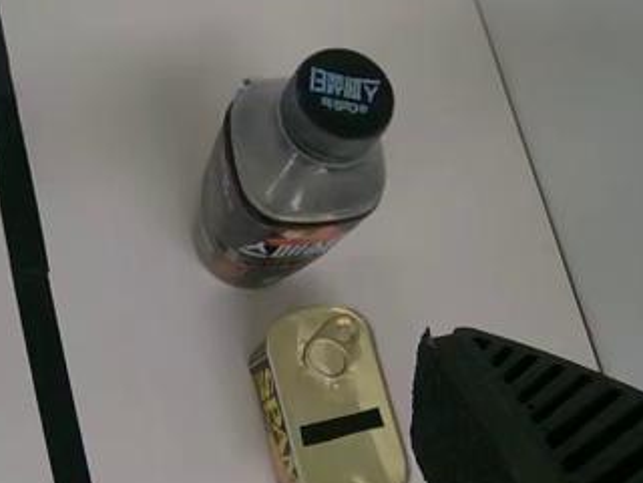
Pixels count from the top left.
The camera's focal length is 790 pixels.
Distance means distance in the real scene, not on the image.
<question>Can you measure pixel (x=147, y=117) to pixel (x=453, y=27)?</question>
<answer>About 0.211 metres apart.</answer>
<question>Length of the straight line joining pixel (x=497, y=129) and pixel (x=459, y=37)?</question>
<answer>I'd say 0.066 metres.</answer>
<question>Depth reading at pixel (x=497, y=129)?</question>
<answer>The depth is 0.520 metres.</answer>
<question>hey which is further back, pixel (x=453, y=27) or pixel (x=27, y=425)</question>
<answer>It would be pixel (x=453, y=27).</answer>
